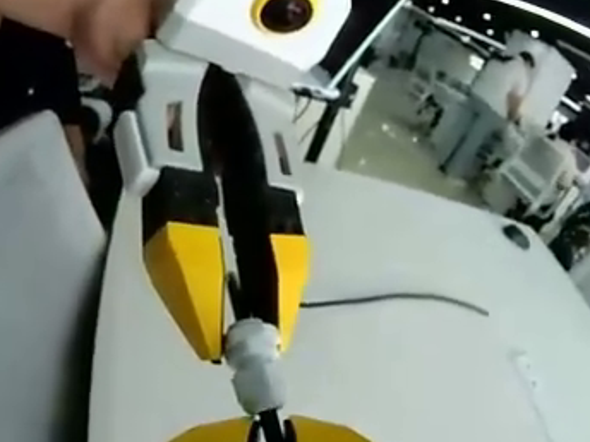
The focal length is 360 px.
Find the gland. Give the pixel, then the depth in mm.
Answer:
[249, 365], 113 mm

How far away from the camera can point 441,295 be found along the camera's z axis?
1.739 feet

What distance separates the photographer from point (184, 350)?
0.991 feet

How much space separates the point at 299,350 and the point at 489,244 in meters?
0.63

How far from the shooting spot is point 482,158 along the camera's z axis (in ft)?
11.30

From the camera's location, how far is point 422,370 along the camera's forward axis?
39.2cm

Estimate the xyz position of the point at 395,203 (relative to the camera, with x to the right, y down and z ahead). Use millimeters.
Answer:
(205, -38, 719)

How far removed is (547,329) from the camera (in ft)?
1.96

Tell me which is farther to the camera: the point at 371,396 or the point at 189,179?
the point at 371,396

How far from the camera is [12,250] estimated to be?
0.701ft

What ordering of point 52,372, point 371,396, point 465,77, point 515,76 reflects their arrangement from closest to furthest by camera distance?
point 52,372 → point 371,396 → point 515,76 → point 465,77

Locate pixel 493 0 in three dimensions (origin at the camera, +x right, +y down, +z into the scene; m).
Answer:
(3.189, -3.468, 4.293)

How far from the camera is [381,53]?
16.977 ft

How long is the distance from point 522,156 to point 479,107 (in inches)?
32.77

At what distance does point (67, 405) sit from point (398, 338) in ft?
1.21

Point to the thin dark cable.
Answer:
[271, 430]

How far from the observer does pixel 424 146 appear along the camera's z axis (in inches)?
158.72

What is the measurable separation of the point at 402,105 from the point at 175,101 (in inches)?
201.53

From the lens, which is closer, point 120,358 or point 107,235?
point 120,358
